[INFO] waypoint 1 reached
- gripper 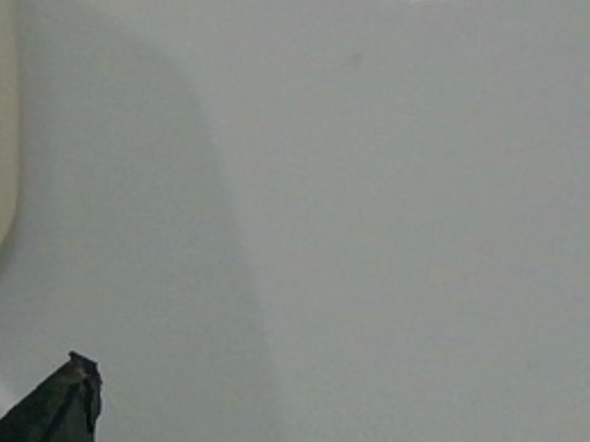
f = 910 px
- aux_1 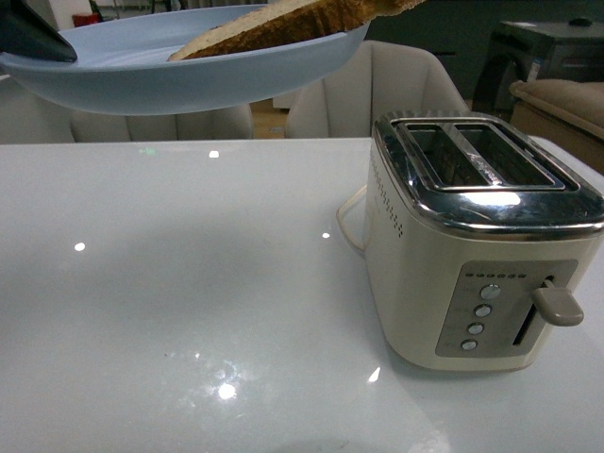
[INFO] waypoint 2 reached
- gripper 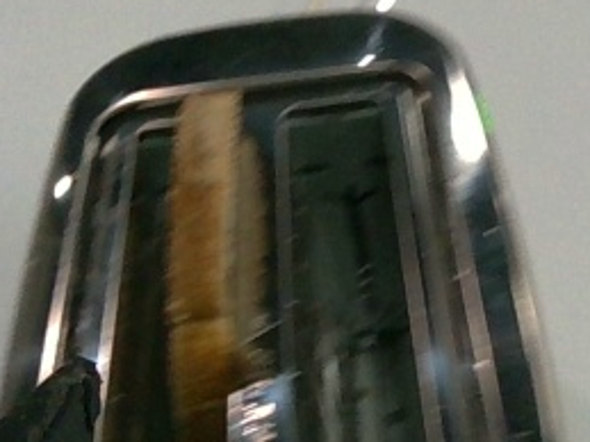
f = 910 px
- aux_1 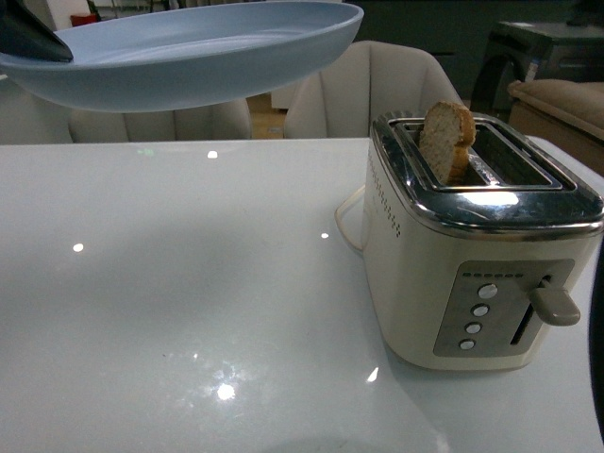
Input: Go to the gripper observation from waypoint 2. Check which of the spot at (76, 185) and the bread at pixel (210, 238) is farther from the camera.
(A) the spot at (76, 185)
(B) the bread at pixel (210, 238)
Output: (A)
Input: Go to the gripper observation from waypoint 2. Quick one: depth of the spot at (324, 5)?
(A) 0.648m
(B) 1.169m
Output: (A)
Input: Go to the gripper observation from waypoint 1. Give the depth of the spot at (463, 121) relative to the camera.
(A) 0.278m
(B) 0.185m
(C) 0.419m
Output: (C)
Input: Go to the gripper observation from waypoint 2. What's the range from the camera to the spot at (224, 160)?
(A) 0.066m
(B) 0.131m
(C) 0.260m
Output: (C)
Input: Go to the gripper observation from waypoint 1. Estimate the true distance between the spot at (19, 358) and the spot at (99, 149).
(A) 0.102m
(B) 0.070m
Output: (A)
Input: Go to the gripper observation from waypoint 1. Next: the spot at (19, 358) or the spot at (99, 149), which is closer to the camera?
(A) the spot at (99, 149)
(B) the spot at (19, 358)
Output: (B)
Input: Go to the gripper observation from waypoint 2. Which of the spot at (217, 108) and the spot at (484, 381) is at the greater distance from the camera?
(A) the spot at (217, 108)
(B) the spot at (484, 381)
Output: (A)
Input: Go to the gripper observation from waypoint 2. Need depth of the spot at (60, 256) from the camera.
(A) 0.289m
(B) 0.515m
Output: (A)
